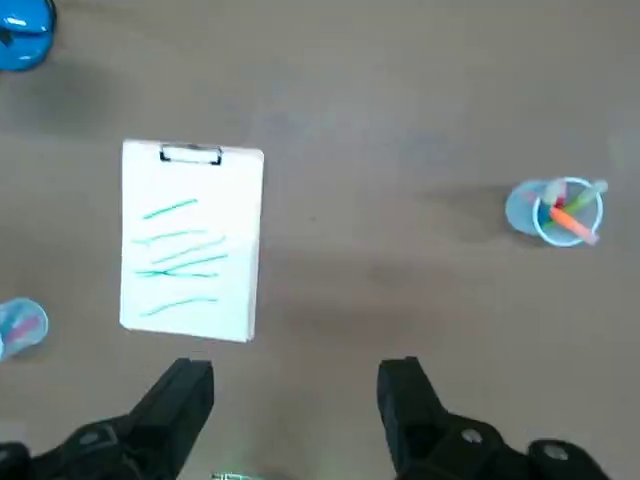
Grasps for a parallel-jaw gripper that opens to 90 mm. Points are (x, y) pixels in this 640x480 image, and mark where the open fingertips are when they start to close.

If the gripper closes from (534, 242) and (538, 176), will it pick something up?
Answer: Yes

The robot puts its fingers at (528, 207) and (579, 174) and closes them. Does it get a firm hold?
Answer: No

